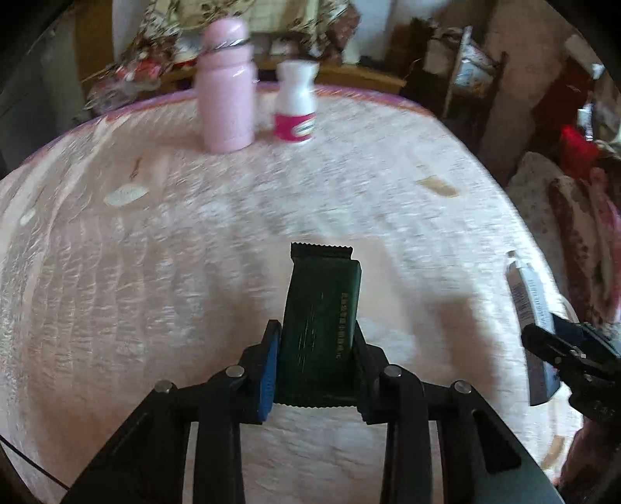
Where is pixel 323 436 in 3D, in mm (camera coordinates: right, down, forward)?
(8, 100, 113)

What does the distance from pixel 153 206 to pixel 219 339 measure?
0.15m

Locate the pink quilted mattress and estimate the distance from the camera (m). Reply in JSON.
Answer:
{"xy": [155, 252], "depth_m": 0.165}

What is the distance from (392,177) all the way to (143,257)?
27.2 centimetres

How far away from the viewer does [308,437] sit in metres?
0.11

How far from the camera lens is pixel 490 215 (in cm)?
25.5

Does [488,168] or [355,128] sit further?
[488,168]

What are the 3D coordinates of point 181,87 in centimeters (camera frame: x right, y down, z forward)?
(-67.9, -94.4, 84.9)

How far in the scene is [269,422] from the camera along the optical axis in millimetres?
115

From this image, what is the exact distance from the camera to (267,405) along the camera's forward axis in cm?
7.5

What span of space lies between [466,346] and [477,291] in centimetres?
6.0

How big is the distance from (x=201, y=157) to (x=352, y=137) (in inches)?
8.13

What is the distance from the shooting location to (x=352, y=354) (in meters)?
0.10

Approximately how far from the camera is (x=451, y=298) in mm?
175

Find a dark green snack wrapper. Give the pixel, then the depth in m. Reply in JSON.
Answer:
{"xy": [322, 295], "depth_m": 0.116}

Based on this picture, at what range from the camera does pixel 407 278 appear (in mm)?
180

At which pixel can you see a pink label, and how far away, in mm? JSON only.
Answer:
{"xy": [289, 128], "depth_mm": 242}

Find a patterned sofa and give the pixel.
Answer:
[575, 217]

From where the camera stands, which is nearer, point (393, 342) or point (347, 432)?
point (347, 432)

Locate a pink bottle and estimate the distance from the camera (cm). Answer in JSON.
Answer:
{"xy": [227, 85], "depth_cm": 17.7}

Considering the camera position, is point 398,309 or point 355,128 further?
point 355,128

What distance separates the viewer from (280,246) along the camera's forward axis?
0.597 ft
